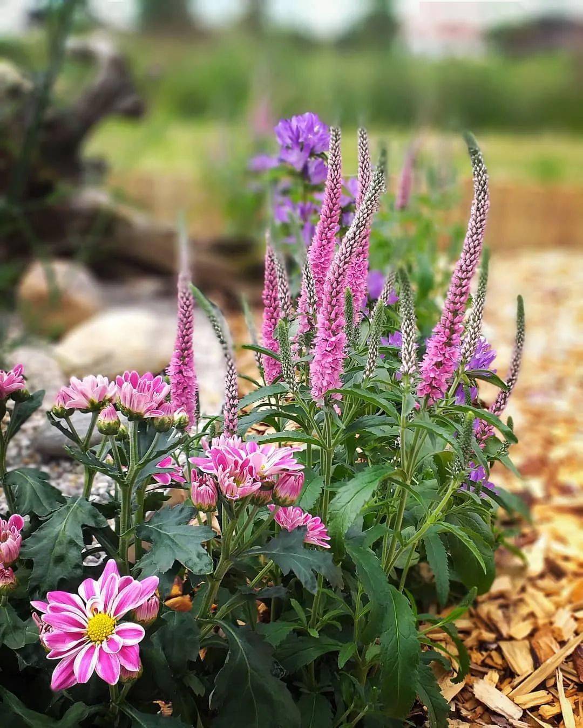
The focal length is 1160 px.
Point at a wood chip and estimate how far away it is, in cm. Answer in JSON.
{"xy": [496, 700], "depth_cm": 82.5}
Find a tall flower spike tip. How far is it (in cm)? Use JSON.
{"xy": [457, 291], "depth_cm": 63.0}
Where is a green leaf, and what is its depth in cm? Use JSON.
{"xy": [399, 655], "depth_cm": 65.9}
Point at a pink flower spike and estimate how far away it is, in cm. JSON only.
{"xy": [183, 352], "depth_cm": 69.2}
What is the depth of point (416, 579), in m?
0.927
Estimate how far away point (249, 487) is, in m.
0.615
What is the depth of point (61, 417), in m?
0.695
